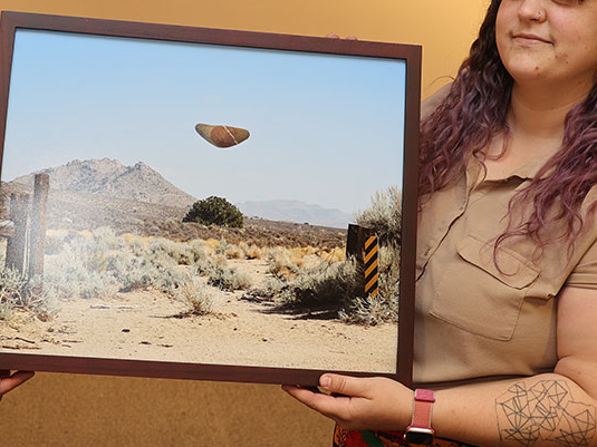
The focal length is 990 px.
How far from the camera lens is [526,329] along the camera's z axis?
1.36 m

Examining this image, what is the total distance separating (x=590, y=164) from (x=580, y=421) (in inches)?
13.2

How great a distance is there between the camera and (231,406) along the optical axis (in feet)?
11.4

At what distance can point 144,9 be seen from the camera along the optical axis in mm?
5322

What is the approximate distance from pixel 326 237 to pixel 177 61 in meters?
0.32

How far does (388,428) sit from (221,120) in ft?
1.54

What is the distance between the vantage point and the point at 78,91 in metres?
1.32

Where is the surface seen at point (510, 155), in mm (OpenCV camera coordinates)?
(306, -100, 1470)

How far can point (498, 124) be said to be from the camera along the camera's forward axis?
1.52 metres

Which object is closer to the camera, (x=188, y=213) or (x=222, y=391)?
(x=188, y=213)

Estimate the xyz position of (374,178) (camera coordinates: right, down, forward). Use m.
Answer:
(0.10, -0.06, 1.37)

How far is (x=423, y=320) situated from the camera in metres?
1.44

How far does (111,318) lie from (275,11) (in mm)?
4364

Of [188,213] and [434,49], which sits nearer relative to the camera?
[188,213]

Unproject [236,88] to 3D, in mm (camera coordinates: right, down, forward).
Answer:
(-87, -187, 1360)

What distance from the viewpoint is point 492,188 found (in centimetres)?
145

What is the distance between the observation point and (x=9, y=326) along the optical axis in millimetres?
1277

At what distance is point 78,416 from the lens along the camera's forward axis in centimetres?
330

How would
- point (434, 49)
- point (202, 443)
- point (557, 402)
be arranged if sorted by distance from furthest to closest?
point (434, 49) > point (202, 443) > point (557, 402)

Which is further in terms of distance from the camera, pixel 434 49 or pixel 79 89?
pixel 434 49

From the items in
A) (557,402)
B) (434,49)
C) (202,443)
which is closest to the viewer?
(557,402)

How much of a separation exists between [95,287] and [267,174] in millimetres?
279

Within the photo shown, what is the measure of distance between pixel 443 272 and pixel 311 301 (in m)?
0.20
